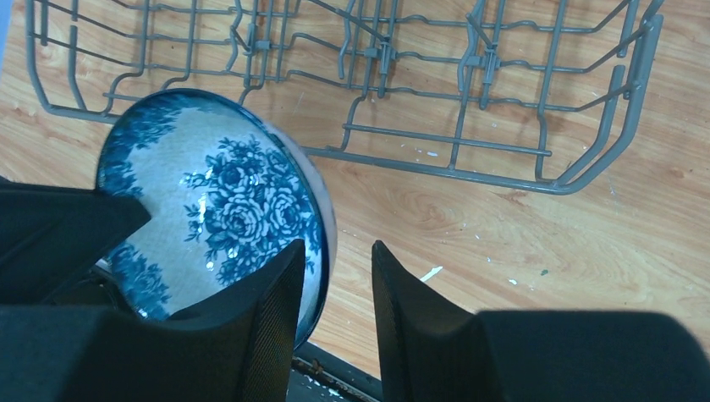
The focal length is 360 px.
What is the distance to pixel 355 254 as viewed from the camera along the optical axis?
337mm

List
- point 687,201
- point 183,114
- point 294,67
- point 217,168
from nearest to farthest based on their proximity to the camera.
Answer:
point 183,114
point 217,168
point 687,201
point 294,67

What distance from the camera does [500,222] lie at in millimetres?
301

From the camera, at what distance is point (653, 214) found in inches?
10.71

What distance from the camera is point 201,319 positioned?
0.068m

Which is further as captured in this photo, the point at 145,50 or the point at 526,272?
the point at 145,50

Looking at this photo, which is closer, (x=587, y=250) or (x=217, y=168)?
(x=217, y=168)

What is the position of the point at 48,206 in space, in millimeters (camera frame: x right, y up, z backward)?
(-123, -2, -144)

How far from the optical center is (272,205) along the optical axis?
0.184m

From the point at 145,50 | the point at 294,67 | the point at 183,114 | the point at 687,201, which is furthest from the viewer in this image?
the point at 145,50

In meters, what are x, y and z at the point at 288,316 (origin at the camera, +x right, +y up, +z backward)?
(-0.020, -0.035, -0.111)

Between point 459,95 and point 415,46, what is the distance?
55 mm

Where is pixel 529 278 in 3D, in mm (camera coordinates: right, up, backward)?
(143, -63, -299)

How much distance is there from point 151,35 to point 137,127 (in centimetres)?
29.2

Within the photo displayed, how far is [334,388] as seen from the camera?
1.165ft

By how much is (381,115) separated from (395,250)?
12.0 centimetres

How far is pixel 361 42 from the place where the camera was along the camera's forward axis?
0.318m

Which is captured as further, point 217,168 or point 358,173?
point 358,173

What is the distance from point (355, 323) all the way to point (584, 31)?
0.305 m

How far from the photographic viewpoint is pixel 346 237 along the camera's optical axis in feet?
1.108

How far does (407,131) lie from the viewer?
0.314m

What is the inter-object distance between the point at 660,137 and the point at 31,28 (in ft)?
2.057

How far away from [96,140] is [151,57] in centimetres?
11.7
